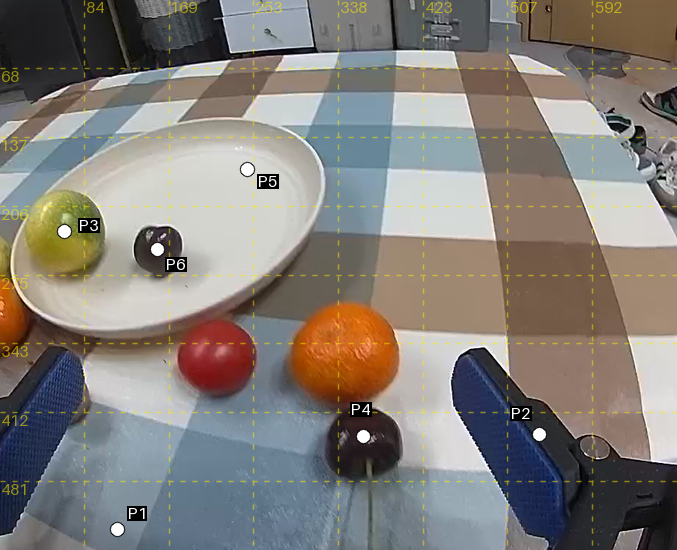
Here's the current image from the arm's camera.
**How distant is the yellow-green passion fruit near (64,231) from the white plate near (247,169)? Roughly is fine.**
131 mm

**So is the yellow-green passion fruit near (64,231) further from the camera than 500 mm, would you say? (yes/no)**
no

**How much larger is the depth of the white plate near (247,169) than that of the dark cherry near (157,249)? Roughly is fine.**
Just about 74 mm.

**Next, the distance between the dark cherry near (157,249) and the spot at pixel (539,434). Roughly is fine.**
The distance is about 199 mm.

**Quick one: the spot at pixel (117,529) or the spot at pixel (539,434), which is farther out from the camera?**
The spot at pixel (117,529) is further away.

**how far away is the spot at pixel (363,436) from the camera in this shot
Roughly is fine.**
Maybe 147 mm.

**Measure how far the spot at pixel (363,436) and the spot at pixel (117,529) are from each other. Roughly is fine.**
It comes to 102 mm.

